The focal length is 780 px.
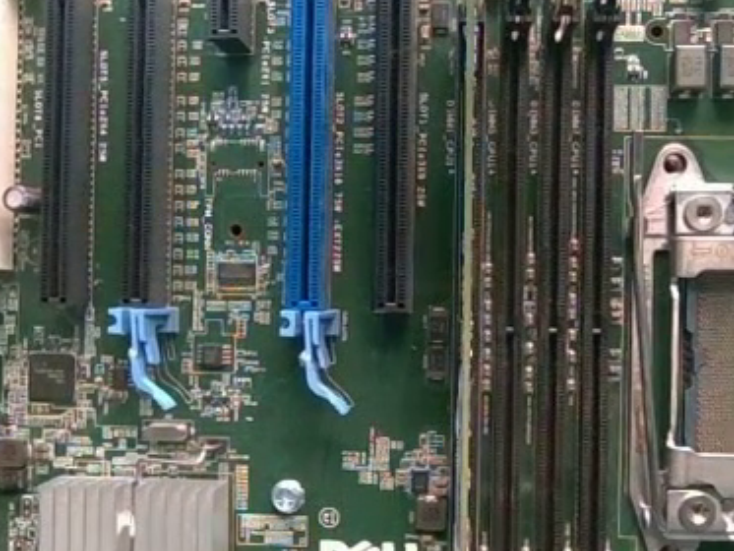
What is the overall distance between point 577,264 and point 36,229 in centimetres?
13.7

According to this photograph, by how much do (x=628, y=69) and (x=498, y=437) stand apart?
0.095m

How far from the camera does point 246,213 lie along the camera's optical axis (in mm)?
198

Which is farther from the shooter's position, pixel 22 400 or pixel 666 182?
pixel 22 400

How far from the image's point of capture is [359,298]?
19.3cm

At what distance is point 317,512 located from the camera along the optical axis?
0.630ft

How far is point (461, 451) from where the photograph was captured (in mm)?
180

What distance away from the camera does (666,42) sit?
0.185 m

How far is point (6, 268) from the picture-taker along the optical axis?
0.658 feet

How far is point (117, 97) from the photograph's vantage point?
0.204m

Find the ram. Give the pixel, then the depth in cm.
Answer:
(467, 296), 17.9 cm

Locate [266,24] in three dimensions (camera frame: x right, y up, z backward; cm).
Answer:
(-2.5, 6.3, -19.9)

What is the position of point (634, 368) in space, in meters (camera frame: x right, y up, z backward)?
(0.064, -0.022, -0.181)

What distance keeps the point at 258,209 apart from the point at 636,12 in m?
0.105

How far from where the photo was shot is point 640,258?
180 millimetres

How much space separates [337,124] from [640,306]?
3.38 inches

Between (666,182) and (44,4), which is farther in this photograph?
(44,4)
